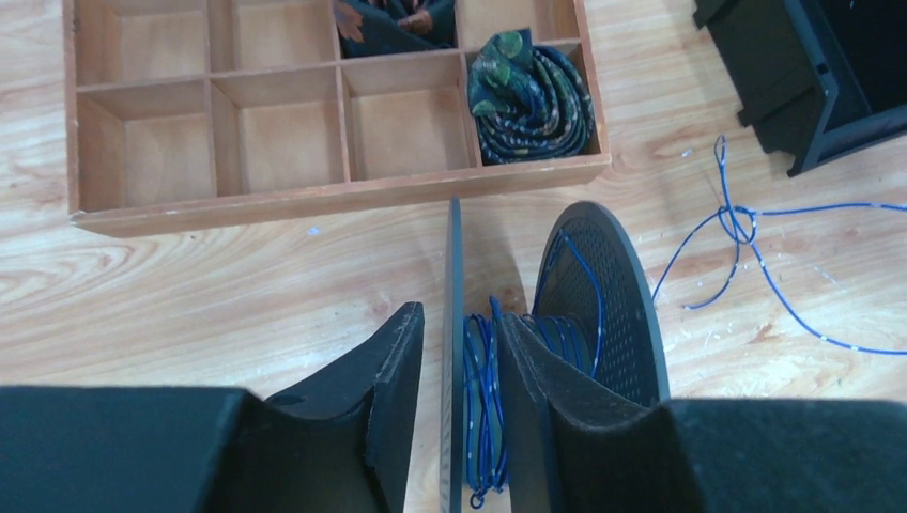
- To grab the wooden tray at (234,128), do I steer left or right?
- Left.
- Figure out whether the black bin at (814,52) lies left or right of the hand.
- Right.
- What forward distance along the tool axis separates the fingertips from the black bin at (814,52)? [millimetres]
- 210 millimetres.
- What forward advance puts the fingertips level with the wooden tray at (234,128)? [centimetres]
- 20.0 centimetres.
